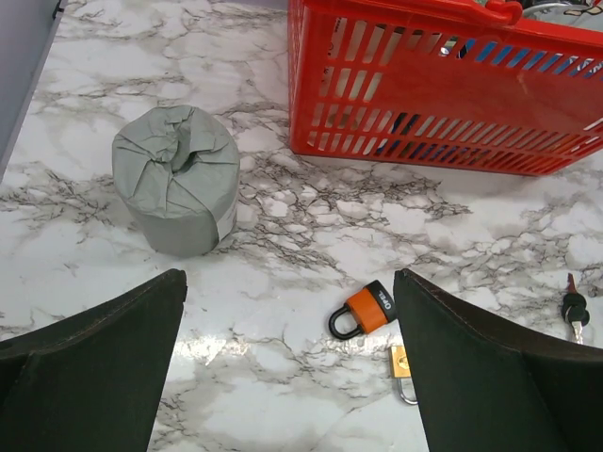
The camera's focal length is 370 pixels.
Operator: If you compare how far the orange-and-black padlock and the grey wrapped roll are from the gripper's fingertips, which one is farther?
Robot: orange-and-black padlock
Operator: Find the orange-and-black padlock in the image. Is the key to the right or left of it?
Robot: right
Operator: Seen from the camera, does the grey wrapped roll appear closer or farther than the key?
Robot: closer
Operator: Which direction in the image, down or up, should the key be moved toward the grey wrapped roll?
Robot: up
